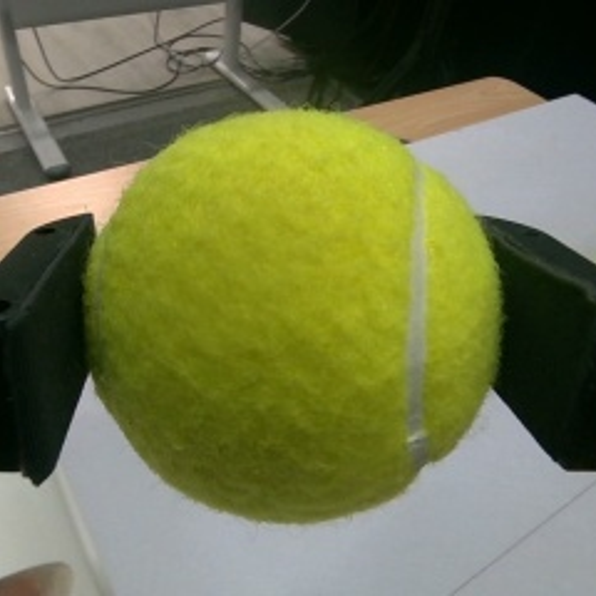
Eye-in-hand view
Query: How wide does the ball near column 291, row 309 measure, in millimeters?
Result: 66mm.
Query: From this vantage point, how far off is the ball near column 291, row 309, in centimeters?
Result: 7.0cm.
